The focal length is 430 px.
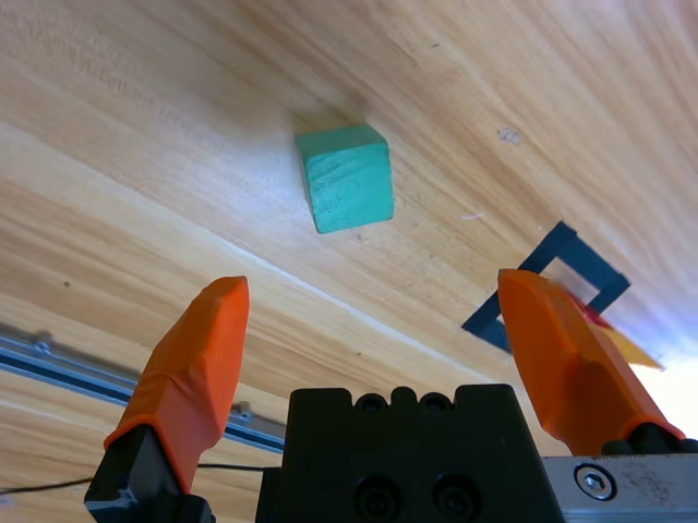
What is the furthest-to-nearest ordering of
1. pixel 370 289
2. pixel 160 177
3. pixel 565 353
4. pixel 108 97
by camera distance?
pixel 370 289 > pixel 160 177 > pixel 108 97 > pixel 565 353

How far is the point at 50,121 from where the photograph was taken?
0.656 feet

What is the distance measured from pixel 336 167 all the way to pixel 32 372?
0.214 m

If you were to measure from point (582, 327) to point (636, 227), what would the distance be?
10.22 inches

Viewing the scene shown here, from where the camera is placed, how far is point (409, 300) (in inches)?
11.75

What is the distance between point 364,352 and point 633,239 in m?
0.215

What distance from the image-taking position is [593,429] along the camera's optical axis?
0.308 feet

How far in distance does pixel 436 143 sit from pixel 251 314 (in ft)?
0.510

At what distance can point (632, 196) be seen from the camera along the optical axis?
295 millimetres

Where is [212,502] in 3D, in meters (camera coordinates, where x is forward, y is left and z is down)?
(0.360, 0.115, 0.202)

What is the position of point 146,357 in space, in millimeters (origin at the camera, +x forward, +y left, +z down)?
(276, 130, 60)

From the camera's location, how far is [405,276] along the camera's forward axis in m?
0.288

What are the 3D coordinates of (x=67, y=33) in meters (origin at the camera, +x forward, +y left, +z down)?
(0.186, 0.123, -0.102)

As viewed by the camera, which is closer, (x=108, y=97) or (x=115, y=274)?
(x=108, y=97)

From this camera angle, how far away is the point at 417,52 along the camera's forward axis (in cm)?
22.0

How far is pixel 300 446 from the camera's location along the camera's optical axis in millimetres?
64

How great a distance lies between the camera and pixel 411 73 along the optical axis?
0.736ft

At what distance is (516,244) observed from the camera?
0.294 m

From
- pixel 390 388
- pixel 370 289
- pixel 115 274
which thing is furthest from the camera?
pixel 390 388

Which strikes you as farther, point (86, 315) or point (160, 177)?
point (86, 315)

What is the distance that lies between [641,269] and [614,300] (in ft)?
0.101

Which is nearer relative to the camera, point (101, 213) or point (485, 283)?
point (101, 213)

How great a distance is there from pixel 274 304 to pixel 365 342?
7.5 centimetres
